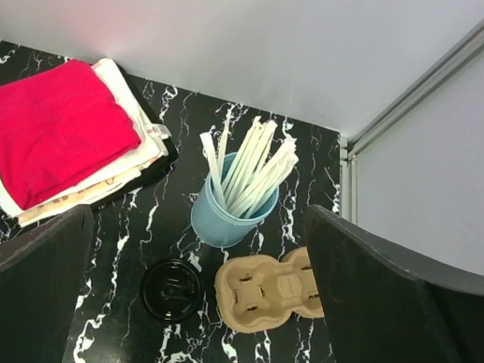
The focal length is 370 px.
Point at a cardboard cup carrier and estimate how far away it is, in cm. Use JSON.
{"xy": [268, 288], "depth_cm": 57.1}
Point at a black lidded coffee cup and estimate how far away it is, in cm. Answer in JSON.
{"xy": [171, 290], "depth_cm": 52.4}
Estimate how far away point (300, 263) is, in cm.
59.0
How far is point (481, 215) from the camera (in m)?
0.461
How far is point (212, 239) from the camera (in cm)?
61.2
